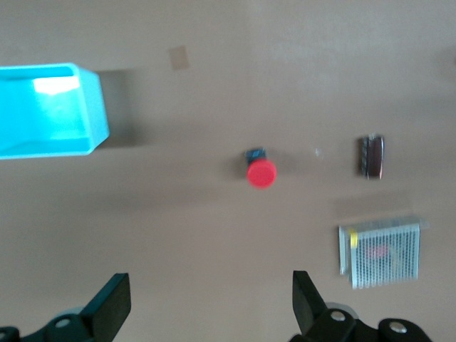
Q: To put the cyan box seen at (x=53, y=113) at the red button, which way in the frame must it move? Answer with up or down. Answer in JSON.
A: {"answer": "down"}
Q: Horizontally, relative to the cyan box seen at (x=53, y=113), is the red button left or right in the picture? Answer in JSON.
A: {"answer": "right"}
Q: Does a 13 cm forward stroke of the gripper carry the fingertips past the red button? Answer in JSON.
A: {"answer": false}
